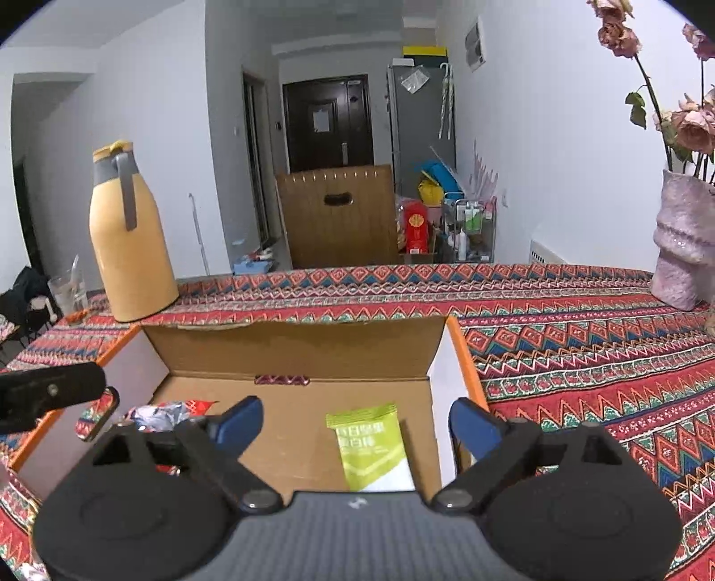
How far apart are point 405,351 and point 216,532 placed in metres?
0.26

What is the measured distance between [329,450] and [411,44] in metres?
4.00

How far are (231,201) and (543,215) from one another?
2.54 metres

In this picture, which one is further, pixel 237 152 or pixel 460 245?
pixel 237 152

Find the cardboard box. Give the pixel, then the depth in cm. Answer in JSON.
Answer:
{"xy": [294, 347], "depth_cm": 30.7}

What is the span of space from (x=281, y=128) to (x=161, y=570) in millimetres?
4885

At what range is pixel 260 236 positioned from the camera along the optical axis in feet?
11.35

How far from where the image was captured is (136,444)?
69 mm

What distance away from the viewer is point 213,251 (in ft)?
8.72

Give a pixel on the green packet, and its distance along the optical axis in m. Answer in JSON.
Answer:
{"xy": [371, 444], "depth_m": 0.223}

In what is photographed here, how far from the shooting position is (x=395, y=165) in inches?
106.00

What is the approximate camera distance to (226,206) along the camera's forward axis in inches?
103.30

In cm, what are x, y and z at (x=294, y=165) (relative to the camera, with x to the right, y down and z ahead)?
(-93.3, -228.1, 436.8)

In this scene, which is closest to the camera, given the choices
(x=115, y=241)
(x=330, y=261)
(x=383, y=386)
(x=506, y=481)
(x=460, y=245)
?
(x=506, y=481)

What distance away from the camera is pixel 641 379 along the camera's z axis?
0.879ft

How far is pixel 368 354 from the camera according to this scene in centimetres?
30.4

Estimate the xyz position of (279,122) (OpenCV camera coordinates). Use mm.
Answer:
(-1091, -2747, 3863)

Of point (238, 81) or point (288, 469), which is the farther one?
point (238, 81)

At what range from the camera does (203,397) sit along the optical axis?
311mm
